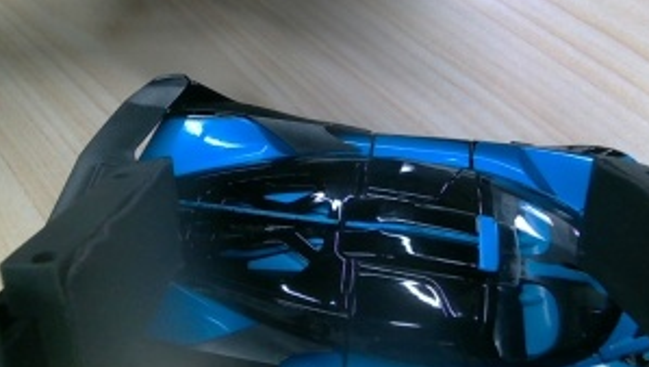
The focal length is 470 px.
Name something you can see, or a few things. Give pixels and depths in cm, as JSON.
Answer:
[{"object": "car", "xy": [389, 220], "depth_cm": 9.3}]

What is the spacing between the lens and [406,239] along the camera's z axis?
9.1cm

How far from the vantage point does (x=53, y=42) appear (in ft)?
0.561

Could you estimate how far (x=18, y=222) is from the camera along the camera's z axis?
0.447 ft

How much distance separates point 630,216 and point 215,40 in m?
0.142

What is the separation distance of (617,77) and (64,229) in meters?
0.168

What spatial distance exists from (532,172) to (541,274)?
2.6 cm

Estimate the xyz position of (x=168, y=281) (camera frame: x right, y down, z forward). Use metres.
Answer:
(-0.027, 0.017, 0.085)

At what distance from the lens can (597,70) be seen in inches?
6.19

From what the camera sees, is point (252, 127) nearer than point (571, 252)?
No

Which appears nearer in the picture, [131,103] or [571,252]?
[571,252]

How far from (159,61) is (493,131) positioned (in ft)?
0.380

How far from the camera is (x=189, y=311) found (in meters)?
0.087

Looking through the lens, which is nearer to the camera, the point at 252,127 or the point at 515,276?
the point at 515,276

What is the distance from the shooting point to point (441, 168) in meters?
0.105

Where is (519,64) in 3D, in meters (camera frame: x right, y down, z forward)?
(0.068, -0.042, 0.160)

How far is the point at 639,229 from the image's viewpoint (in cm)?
7.2

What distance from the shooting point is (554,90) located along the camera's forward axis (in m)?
0.154
